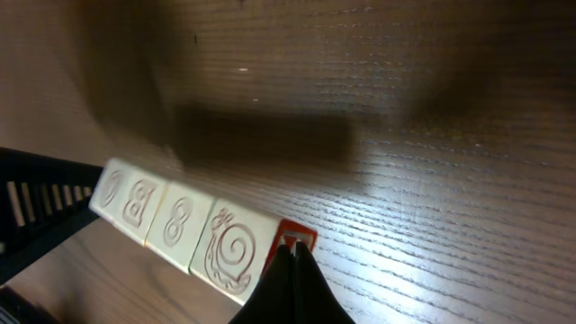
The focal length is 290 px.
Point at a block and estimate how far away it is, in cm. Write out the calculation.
Position in the image: (173, 238)
Endpoints: (166, 260), (191, 188)
Apparent size = sqrt((191 - 166)**2 + (260 - 188)**2) = 76 px
Actual size ~ 3.1 cm
Distance = focal length * actual size / apparent size = 290 * 3.1 / 76 = 11.8 cm
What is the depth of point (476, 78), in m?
0.112
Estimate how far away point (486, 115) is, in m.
0.113
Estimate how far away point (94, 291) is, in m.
0.306
